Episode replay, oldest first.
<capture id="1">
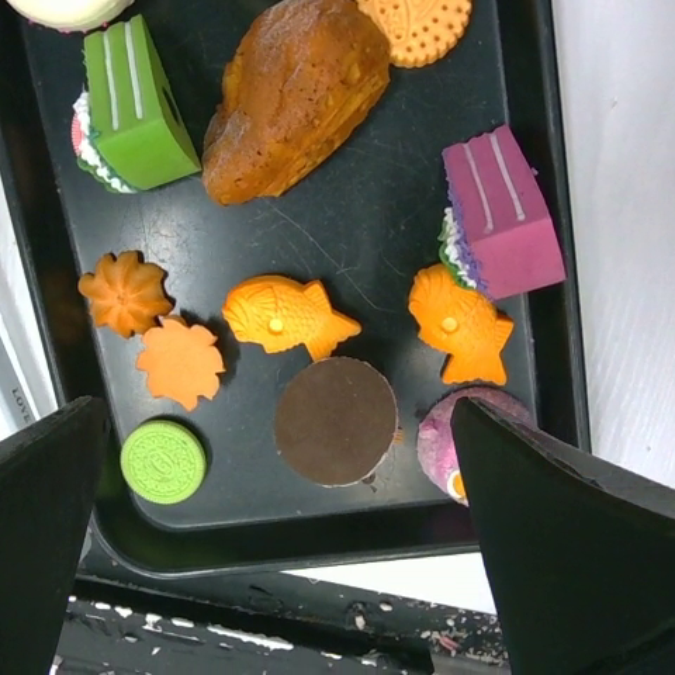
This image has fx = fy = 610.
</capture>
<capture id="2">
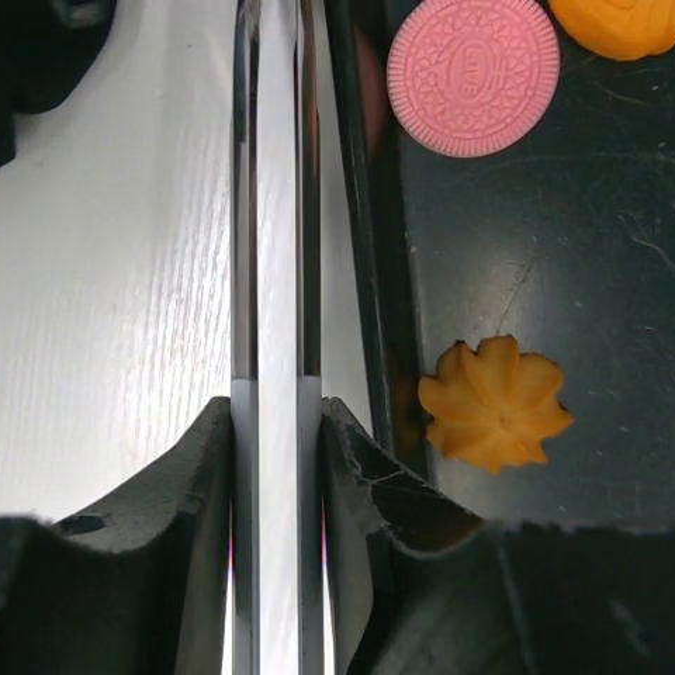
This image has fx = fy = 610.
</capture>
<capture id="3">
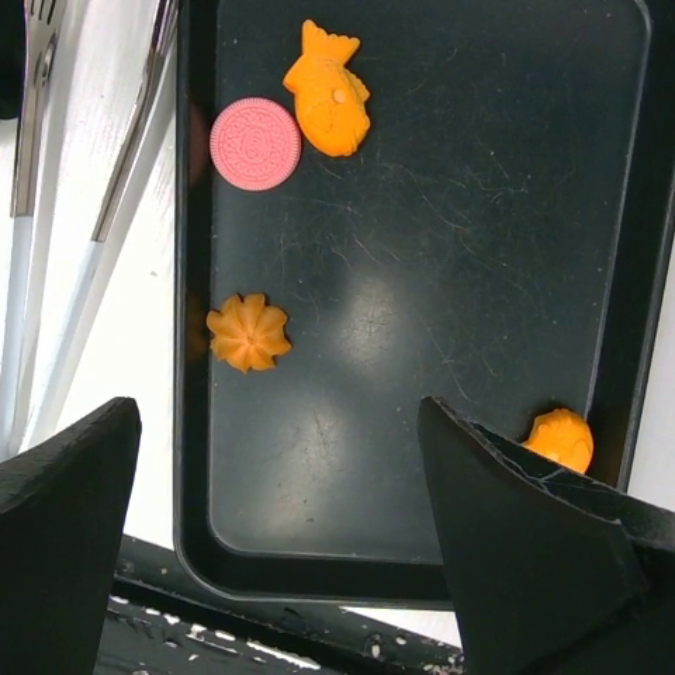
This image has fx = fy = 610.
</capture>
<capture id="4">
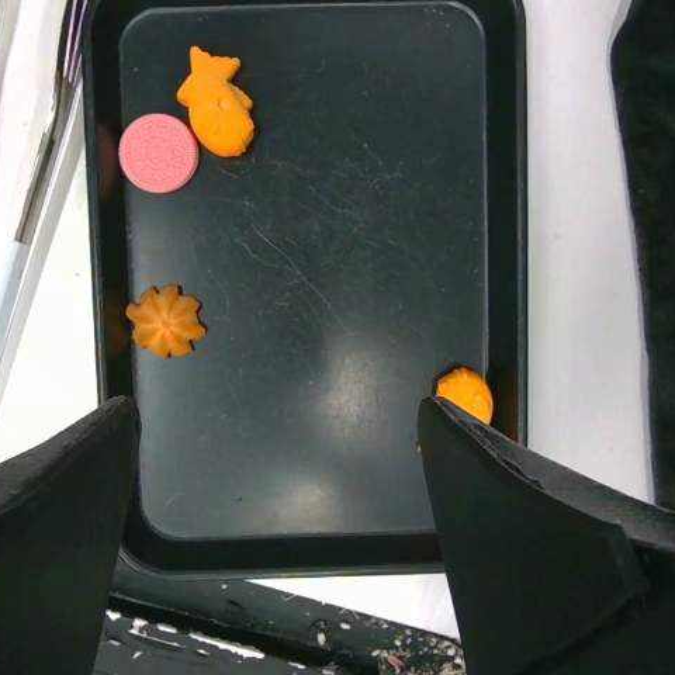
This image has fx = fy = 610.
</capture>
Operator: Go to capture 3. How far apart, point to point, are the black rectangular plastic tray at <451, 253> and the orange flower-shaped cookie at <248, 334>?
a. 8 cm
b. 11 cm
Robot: b.
